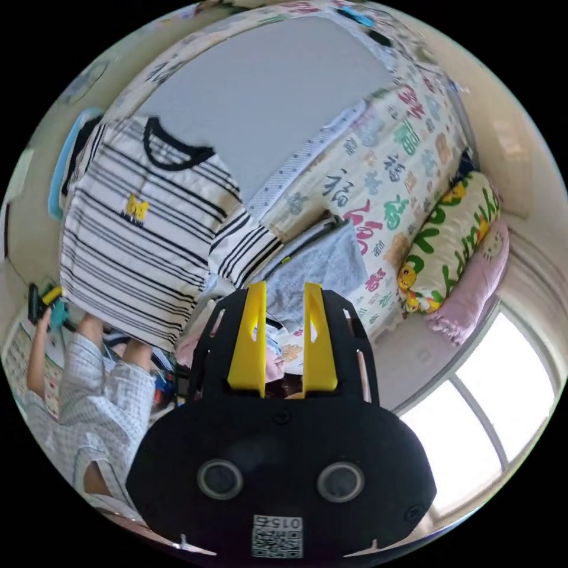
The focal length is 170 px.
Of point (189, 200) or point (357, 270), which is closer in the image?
point (189, 200)

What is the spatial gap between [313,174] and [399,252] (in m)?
1.004

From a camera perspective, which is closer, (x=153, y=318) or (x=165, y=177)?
(x=165, y=177)

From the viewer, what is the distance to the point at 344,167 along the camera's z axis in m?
0.700

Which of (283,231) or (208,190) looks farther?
(283,231)

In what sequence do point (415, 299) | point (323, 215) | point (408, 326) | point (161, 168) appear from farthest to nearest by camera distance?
point (408, 326) → point (415, 299) → point (323, 215) → point (161, 168)

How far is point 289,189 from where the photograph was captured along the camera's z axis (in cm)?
70.3

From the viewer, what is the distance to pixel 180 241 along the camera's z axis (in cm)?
67.1

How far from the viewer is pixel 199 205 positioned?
0.612m

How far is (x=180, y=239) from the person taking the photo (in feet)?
2.184

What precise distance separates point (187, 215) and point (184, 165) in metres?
0.219

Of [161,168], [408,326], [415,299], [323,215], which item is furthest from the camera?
[408,326]

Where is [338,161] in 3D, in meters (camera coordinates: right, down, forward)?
(0.275, -0.663, 0.673)

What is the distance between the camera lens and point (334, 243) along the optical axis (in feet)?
2.747

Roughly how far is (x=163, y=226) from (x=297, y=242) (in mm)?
658

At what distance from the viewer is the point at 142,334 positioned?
842mm

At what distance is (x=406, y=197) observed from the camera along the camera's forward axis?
89.7cm

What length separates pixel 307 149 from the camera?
60.4 cm

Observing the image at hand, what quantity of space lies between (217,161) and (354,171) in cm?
69.3

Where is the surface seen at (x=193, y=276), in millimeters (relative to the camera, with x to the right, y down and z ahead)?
(-471, -79, 786)

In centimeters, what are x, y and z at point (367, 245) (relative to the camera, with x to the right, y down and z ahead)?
(57.5, -31.7, 103.8)

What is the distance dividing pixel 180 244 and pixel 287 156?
638mm

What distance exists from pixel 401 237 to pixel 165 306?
173.5 centimetres
